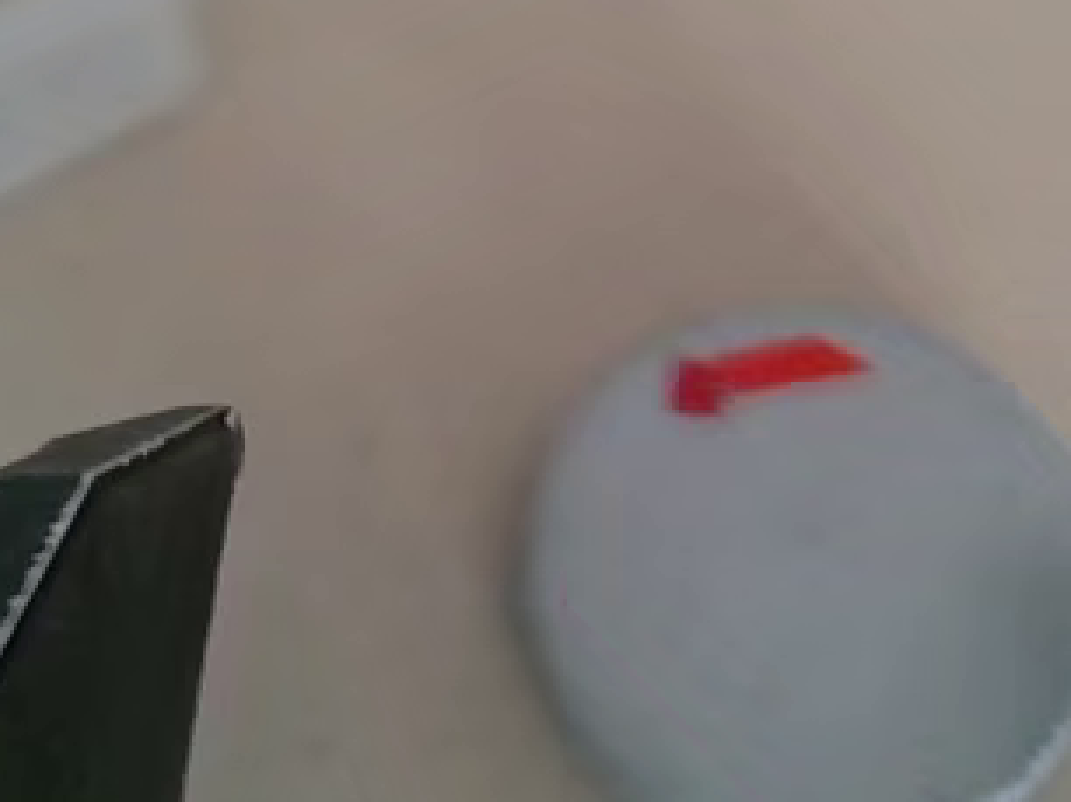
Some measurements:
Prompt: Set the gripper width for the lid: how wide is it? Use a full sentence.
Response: To fit around the lid, the fingers should spread 53 millimetres.

